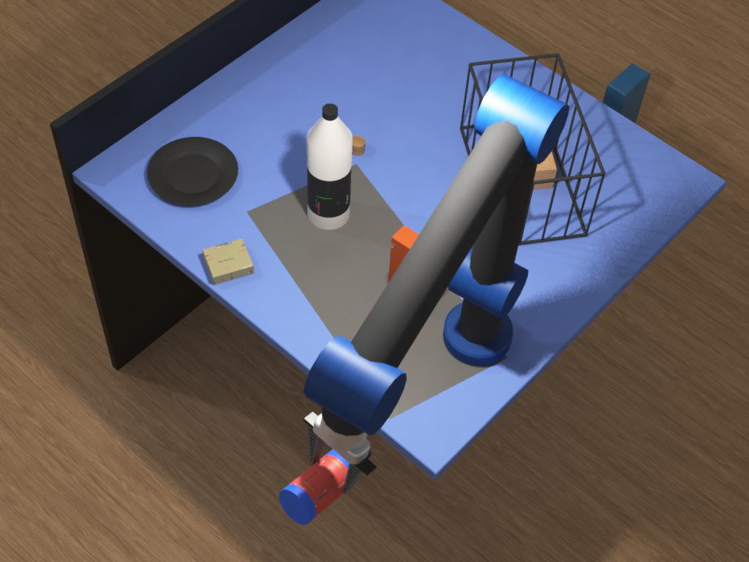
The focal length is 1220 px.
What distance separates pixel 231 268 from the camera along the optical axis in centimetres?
241.5

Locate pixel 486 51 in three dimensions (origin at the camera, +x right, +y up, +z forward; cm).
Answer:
(25.9, 53.3, 283.8)

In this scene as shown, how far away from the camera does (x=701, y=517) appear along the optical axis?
3033mm

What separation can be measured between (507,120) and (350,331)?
0.677 m

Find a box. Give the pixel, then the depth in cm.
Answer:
[228,261], 242.5 cm

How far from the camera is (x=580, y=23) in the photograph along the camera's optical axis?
13.320ft

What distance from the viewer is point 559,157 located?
8.683ft

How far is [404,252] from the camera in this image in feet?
7.549

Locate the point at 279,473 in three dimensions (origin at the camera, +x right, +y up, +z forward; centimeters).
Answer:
(-23.9, -48.1, 305.9)

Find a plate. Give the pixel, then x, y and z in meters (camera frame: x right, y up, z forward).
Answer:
(192, 170), at (-0.386, 0.233, 2.588)

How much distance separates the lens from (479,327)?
2.277m

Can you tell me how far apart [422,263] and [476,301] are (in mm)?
447

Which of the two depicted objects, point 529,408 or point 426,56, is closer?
point 426,56

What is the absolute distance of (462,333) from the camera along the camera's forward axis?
2325 mm

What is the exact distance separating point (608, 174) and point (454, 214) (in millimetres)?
935

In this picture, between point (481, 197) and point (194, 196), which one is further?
point (194, 196)

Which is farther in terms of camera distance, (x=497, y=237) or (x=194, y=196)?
(x=194, y=196)

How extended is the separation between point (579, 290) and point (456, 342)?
0.301m

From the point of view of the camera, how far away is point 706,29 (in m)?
4.065
